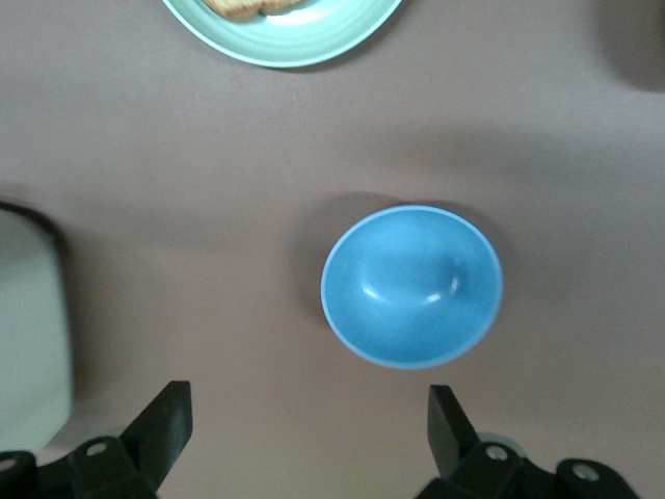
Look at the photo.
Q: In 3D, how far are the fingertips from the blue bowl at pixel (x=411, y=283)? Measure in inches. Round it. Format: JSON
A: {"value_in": 8}
